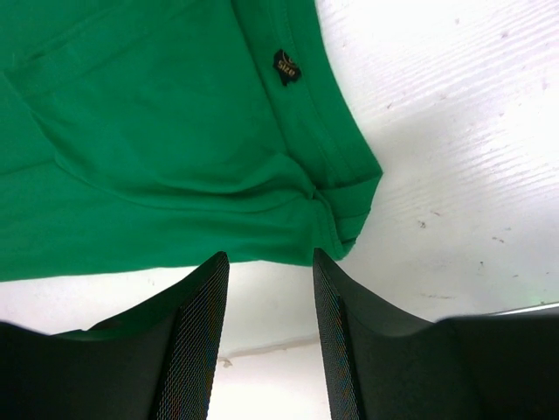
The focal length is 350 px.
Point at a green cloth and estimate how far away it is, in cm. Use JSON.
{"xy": [160, 146], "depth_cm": 23.2}
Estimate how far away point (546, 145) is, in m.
0.17
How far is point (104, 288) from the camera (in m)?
0.32
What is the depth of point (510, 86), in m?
0.17
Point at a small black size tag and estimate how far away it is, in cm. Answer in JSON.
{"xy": [288, 70], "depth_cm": 19.0}
